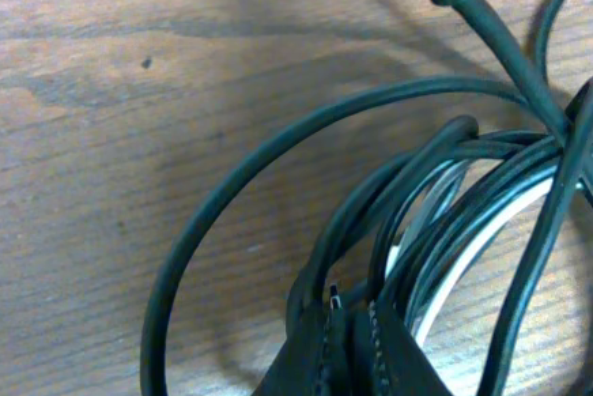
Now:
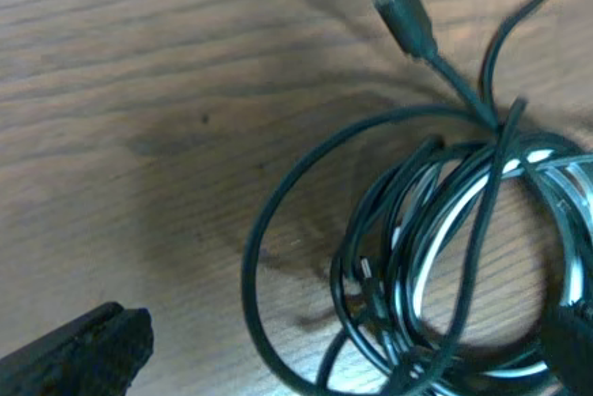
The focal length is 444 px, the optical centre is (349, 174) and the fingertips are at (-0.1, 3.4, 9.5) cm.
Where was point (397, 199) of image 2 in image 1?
[402, 204]
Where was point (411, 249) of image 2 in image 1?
[415, 281]
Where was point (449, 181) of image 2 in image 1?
[481, 188]
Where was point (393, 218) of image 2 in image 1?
[392, 231]
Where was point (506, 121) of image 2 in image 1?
[576, 111]
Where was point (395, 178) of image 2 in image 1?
[401, 174]
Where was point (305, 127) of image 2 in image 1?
[286, 89]
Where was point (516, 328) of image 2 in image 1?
[543, 392]
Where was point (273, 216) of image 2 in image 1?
[225, 210]
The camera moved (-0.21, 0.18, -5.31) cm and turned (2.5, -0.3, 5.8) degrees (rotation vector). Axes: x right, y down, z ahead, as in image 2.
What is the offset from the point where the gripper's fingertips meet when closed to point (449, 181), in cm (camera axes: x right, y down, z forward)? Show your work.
Match in image 1: (481, 188)
Lens distortion: small
Corrected for the turn = (481, 188) rotated by (-2.5, 0.3, -5.8) degrees = (485, 194)
Disparity in x = 485 - 449 = 36 px
Pixels from centre = 485 - 349 = 136 px
Depth = (focal length · move right - pixels from centre · move ahead) / disparity = (444 · (-0.21) - 136 · (-5.31)) / 36 = (-93.24 - (-722.16)) / 36 = 628.92 / 36 = 17.5 cm
Right of the camera = (x - centre x) · depth / focal length = (449 - 349) · 17.5 / 444 = 3.9 cm
Down from the camera = (y - centre y) · depth / focal length = (181 - 174) · 17.5 / 444 = 0.3 cm
From the fingertips = (right, down, depth) - fingertips = (3.9, 0.3, 17.5) - (-0.1, 3.4, 9.5) = (4.0, -3.1, 8.0) cm
If I closed now, would that point be between the fingertips? no
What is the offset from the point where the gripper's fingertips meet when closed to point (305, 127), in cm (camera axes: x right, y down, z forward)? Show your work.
Match in image 1: (286, 89)
Lens distortion: small
Corrected for the turn = (286, 89) rotated by (-2.5, 0.3, -5.8) degrees = (282, 116)
Disparity in x = 282 - 305 = -23 px
Pixels from centre = 282 - 349 = -67 px
Depth = (focal length · move right - pixels from centre · move ahead) / disparity = (444 · (-0.21) - (-67) · (-5.31)) / (-23) = (-93.24 - 355.77) / (-23) = -449.01 / (-23) = 19.5 cm
Right of the camera = (x - centre x) · depth / focal length = (305 - 349) · 19.5 / 444 = -1.9 cm
Down from the camera = (y - centre y) · depth / focal length = (127 - 174) · 19.5 / 444 = -2.1 cm
From the fingertips = (right, down, depth) - fingertips = (-1.9, -2.1, 19.5) - (-0.1, 3.4, 9.5) = (-1.8, -5.5, 10.0) cm
If I closed now, would that point be between the fingertips? no
